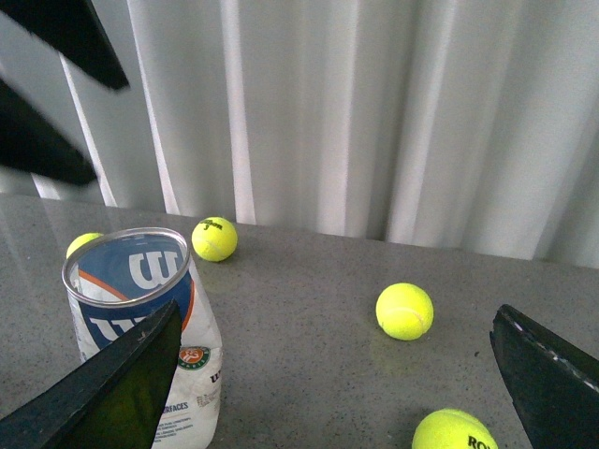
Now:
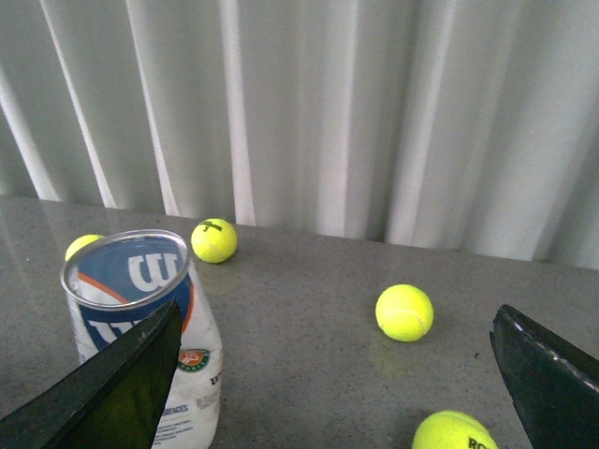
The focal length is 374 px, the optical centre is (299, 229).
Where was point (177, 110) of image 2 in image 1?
[178, 109]
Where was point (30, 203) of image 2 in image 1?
[31, 201]
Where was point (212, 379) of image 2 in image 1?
[213, 377]
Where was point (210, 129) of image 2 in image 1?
[210, 128]
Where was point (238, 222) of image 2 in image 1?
[238, 220]
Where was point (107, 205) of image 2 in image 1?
[107, 203]
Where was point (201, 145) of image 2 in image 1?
[202, 144]
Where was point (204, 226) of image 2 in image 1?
[205, 225]
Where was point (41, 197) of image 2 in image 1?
[42, 196]
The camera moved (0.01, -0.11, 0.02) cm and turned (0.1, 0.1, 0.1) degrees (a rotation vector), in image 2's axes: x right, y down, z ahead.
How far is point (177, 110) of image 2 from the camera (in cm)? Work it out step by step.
In image 1: (178, 109)
Lens distortion: small
With the camera's turn undone = (178, 109) rotated by (-0.1, -0.1, -0.1) degrees = (177, 110)
Shift in x = 177 - 177 = 0 px, too small to triangulate
Estimated depth ~ 60.3 cm
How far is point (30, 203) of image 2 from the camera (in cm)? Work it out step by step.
In image 1: (31, 201)
Lens distortion: small
With the camera's turn undone = (31, 201) rotated by (-0.1, -0.1, -0.1) degrees = (30, 202)
Shift in y = 202 - 203 = -1 px, too small to triangulate
Estimated depth ~ 76.0 cm
